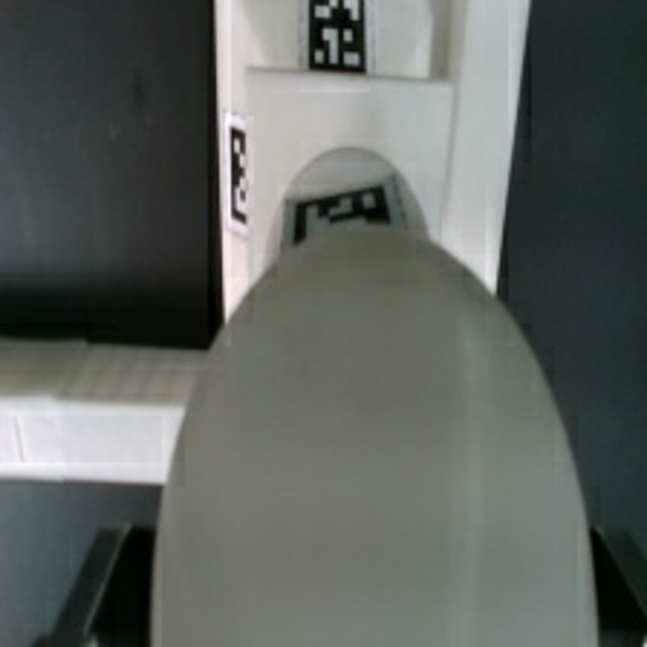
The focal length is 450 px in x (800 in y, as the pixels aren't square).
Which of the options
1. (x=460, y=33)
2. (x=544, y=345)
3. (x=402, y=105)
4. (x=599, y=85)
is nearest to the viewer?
(x=402, y=105)

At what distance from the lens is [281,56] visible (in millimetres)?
158

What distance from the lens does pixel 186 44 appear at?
6.96 inches

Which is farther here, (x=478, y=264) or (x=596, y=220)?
(x=596, y=220)

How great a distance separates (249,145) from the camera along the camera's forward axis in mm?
123

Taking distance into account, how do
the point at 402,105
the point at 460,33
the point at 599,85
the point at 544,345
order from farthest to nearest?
the point at 544,345 > the point at 599,85 > the point at 460,33 > the point at 402,105

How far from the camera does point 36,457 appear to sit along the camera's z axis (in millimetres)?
182

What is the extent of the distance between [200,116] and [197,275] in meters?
0.038

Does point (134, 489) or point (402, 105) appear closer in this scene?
point (402, 105)

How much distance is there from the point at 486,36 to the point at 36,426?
7.25 inches

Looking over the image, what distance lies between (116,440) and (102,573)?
0.107m

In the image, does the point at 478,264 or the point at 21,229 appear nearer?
the point at 478,264

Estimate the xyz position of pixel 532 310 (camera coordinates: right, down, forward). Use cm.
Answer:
(9.1, -0.2, 20.4)

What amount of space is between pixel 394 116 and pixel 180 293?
0.380ft

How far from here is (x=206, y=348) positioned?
8.11 inches

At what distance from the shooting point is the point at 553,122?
186 mm

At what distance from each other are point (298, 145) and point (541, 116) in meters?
0.114

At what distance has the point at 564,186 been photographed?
192 millimetres

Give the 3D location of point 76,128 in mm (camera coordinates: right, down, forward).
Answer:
(-101, -43, 183)

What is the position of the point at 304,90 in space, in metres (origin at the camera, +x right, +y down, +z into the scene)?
(-0.006, -0.034, 0.120)

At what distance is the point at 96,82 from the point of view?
0.589 feet

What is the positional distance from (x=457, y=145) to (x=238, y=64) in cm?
7.9

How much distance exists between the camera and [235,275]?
18.6cm
